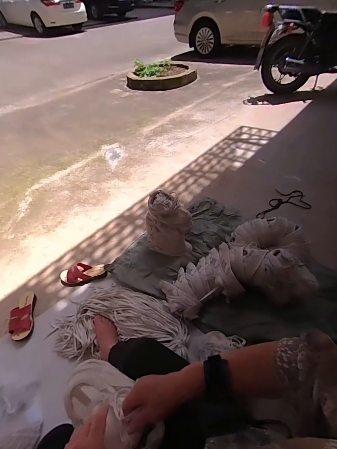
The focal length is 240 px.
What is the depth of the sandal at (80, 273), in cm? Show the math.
Opposite edges: (60, 281), (105, 265)
Actual size ≈ 23.2 cm
Size in pixels = √((105 − 60)² + (281 − 265)²) = 48 px
Depth = focal length × actual size / size in pixels = 240 × 23.2 / 48 = 116.0 cm
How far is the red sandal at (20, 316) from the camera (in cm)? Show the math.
Opposite edges: (24, 293), (19, 341)
Actual size ≈ 20.7 cm
Size in pixels = √((24 − 19)² + (341 − 293)²) = 48 px
Depth = focal length × actual size / size in pixels = 240 × 20.7 / 48 = 103.5 cm
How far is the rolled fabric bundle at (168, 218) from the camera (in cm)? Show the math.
Opposite edges: (168, 193), (168, 255)
Actual size ≈ 31.5 cm
Size in pixels = 255 − 193 = 62 px
Depth = focal length × actual size / size in pixels = 240 × 31.5 / 62 = 121.9 cm
